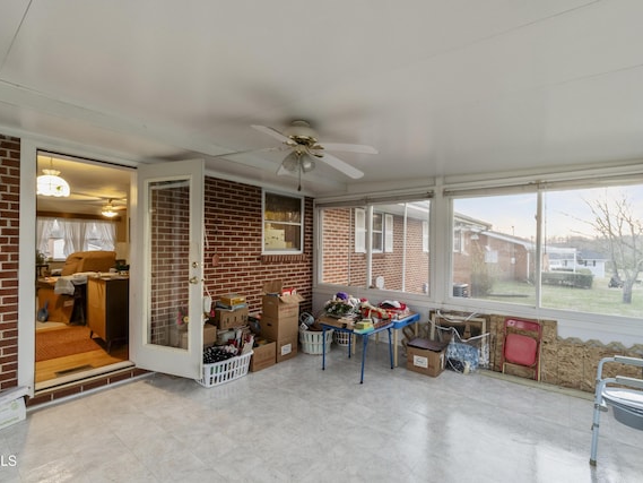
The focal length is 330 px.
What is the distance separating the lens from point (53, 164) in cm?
406

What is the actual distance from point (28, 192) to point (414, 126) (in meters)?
3.14

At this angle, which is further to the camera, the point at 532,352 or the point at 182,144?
the point at 532,352

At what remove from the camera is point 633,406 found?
6.73 feet

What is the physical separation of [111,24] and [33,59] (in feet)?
2.21

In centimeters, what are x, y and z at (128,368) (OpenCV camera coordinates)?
(-197, 129, 333)

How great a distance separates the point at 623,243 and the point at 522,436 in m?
2.26

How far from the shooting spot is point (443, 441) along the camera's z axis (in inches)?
95.2

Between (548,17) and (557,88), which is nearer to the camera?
(548,17)

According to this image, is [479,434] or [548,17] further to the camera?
[479,434]

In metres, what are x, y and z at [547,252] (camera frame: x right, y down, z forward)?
(2.55, 0.13, 3.72)

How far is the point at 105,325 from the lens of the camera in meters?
3.90

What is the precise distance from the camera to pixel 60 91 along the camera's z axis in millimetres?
2103

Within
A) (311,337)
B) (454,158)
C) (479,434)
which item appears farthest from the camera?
(311,337)

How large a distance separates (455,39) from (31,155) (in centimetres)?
318

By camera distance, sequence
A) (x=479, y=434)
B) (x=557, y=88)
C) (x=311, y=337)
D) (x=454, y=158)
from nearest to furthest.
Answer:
(x=557, y=88) → (x=479, y=434) → (x=454, y=158) → (x=311, y=337)

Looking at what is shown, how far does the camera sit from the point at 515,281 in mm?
3901

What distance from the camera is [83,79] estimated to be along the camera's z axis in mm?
1951

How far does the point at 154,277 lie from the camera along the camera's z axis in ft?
11.1

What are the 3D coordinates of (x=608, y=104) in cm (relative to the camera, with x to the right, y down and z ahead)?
(186, -89, 214)

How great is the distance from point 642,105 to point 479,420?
256 cm

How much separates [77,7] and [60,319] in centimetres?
542

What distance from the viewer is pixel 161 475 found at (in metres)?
1.99
